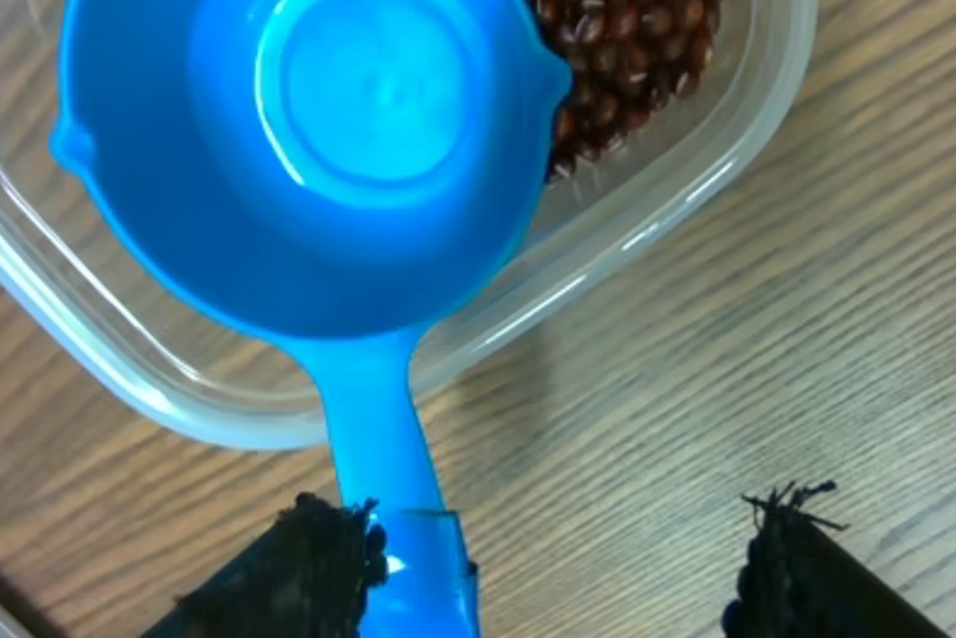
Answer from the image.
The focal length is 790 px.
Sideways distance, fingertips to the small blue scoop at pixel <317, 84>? 5.5 centimeters left.
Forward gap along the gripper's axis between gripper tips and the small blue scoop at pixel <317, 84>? About 10.2 centimeters.
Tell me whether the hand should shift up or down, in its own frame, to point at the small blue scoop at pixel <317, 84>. Up.
